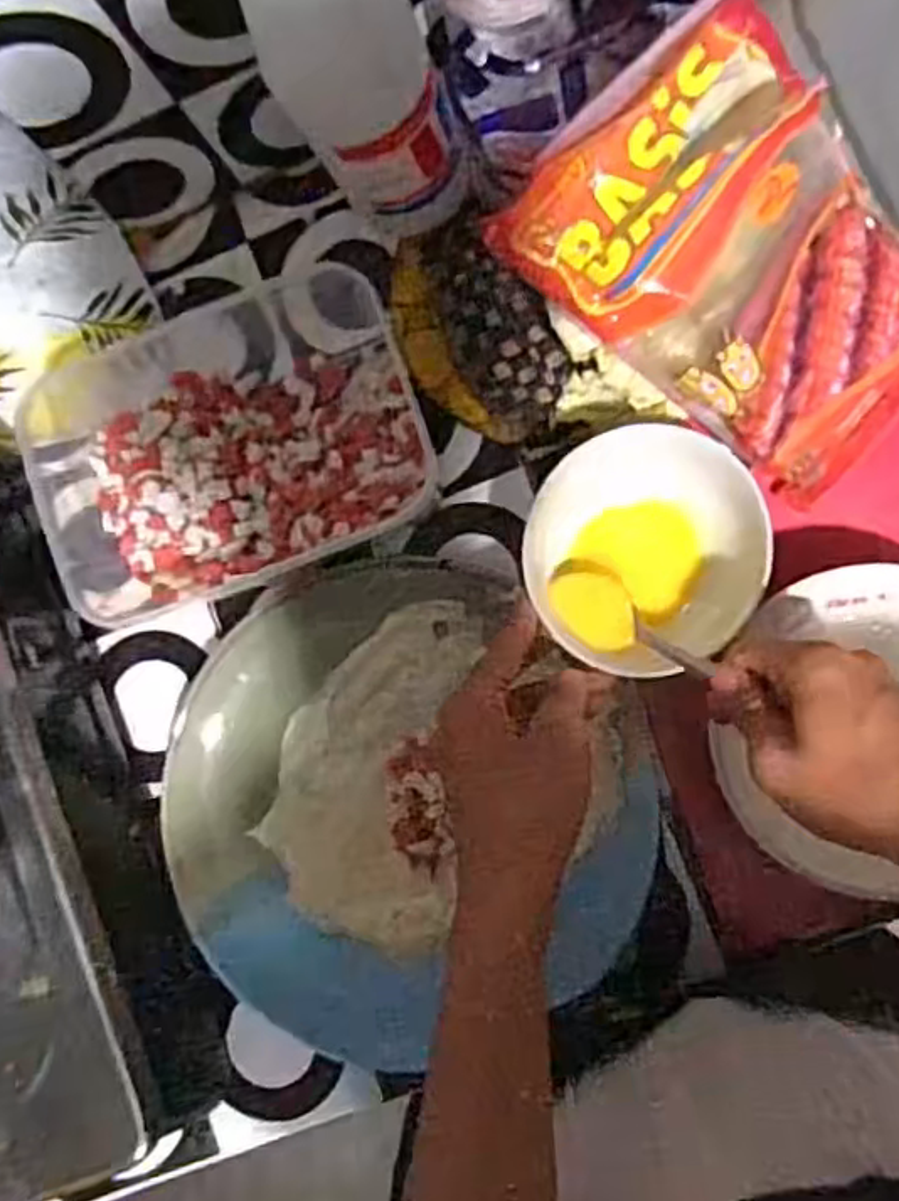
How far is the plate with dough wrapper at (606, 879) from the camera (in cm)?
50.6
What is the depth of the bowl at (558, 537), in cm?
48.2
